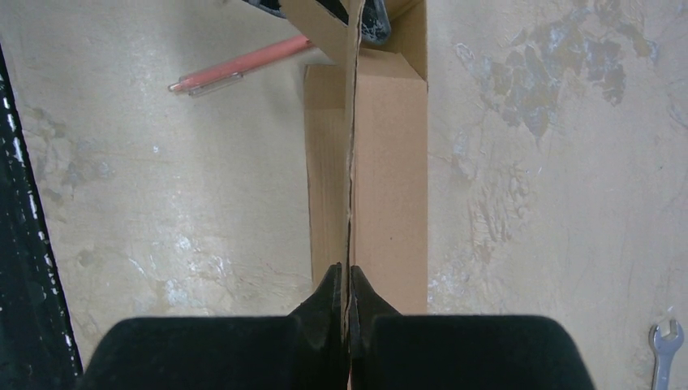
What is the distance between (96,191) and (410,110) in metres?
0.261

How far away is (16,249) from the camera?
0.281m

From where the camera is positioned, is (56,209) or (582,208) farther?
(582,208)

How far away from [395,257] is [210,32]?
23.5cm

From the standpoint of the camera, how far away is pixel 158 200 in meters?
0.294

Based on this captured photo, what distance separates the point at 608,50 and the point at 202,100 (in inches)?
14.72

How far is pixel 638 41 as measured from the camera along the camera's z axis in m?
0.331

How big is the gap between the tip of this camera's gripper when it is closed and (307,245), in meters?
0.168

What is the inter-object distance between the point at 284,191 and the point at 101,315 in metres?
0.187

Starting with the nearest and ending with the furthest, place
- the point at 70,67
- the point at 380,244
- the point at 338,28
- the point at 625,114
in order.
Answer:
the point at 338,28
the point at 380,244
the point at 70,67
the point at 625,114

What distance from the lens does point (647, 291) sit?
35.4 centimetres

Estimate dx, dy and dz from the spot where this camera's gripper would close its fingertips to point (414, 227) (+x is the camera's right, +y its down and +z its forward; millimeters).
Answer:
(43, -18, 81)

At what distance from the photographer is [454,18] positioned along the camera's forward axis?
1.016 feet

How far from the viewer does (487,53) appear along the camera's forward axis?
1.036ft

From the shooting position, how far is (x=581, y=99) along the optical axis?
0.329 metres

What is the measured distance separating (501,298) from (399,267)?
6.49 inches

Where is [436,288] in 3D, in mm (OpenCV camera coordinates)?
(81, 83, 327)

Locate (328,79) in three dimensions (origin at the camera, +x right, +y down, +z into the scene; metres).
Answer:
(-0.019, -0.100, 0.295)

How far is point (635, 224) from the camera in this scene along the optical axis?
34.6 centimetres

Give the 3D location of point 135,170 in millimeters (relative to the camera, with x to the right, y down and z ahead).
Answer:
(-178, -24, 290)

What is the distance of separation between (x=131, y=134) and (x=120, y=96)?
0.032 metres

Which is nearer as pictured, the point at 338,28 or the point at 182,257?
the point at 338,28

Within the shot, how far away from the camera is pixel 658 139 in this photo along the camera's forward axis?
342 millimetres

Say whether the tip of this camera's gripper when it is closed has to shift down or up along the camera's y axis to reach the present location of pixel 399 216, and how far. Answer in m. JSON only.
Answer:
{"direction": "up", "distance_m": 0.025}

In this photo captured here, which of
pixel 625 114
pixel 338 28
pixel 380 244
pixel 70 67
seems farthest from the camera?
pixel 625 114

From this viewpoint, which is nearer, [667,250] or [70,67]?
[70,67]

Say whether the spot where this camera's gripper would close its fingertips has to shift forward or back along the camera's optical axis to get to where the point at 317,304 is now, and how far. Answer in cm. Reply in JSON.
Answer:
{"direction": "back", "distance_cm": 5.0}
